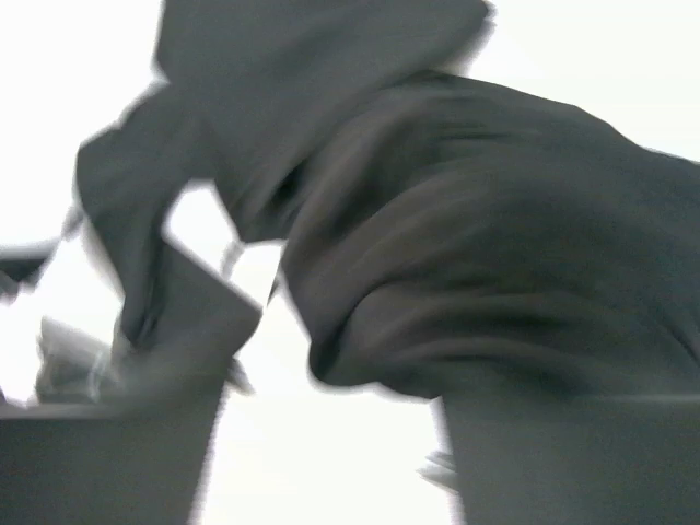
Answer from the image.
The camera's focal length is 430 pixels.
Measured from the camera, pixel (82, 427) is 61 millimetres away.
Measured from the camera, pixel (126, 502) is 75 millimetres away.
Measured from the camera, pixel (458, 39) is 287 millimetres away.
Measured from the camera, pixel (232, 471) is 504 millimetres away.
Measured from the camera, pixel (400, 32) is 296 millimetres away.
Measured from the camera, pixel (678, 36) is 252 millimetres away.
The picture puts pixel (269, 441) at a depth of 469 millimetres.
